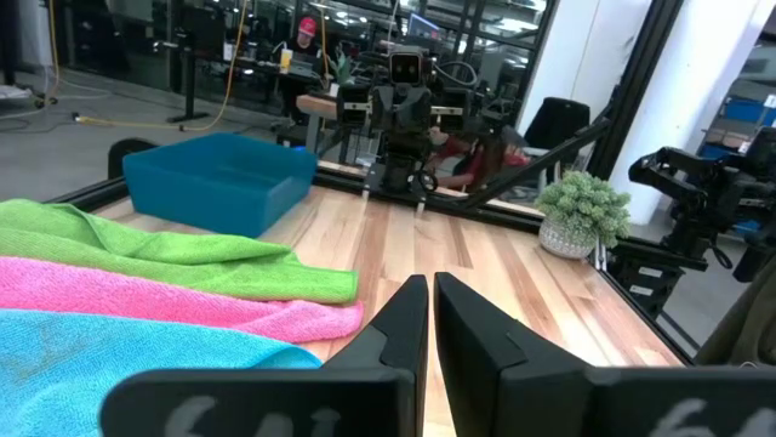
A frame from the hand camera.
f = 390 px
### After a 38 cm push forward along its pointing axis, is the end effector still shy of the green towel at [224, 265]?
nope

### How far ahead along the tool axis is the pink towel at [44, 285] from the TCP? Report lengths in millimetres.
roughly 167 mm

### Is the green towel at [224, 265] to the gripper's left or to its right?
left

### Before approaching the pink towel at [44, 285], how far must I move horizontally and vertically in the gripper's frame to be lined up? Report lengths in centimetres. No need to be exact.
left 28 cm / down 9 cm

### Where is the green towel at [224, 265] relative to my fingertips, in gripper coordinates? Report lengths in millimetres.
left 187 mm / down 127 mm / forward 275 mm

